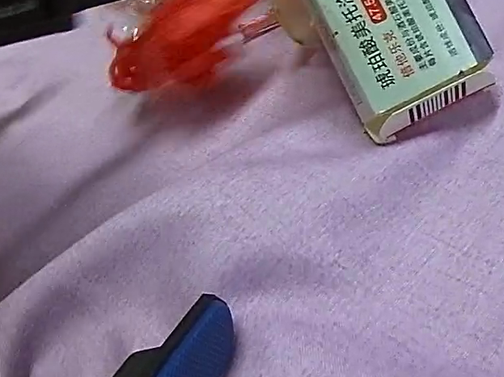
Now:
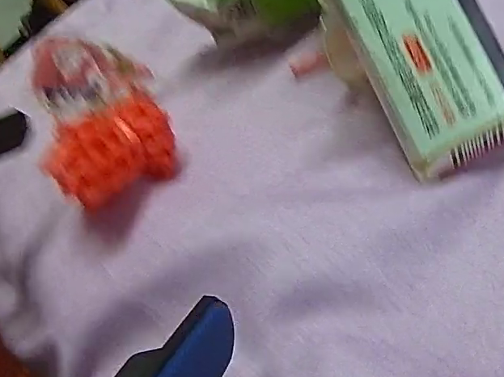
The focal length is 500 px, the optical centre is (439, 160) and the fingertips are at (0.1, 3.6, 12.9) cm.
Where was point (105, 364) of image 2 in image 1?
[43, 355]
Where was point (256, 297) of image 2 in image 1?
[193, 276]
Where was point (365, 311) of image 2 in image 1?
[313, 290]
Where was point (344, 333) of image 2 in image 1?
[291, 315]
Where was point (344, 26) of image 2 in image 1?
out of view
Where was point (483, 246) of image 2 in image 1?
[445, 214]
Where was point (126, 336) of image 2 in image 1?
[61, 321]
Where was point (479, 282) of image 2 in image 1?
[441, 255]
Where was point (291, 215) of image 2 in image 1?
[233, 183]
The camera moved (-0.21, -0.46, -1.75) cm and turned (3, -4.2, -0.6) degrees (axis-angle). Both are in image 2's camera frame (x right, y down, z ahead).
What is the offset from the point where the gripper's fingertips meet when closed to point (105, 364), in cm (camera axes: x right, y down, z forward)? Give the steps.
Same point in image 1: (43, 355)
Lens distortion: too large to triangulate
Estimated depth ≈ 12.9 cm
Right of the camera ≈ -11.2 cm
Down from the camera ≈ 6.8 cm
From the fingertips = (right, down, depth) − fingertips = (-11.2, 6.8, 12.9) − (0.1, 3.6, 12.9) = (-11.3, 3.2, 0.0) cm
Between the fingers? no
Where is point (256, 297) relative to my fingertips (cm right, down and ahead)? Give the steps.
Same point in image 1: (193, 276)
Lens distortion: too large to triangulate
Estimated depth ≈ 14.5 cm
Right of the camera ≈ -5.7 cm
Down from the camera ≈ 4.3 cm
From the fingertips = (right, down, depth) − fingertips = (-5.7, 4.3, 14.5) − (0.1, 3.6, 12.9) = (-5.8, 0.7, 1.6) cm
Between the fingers? no
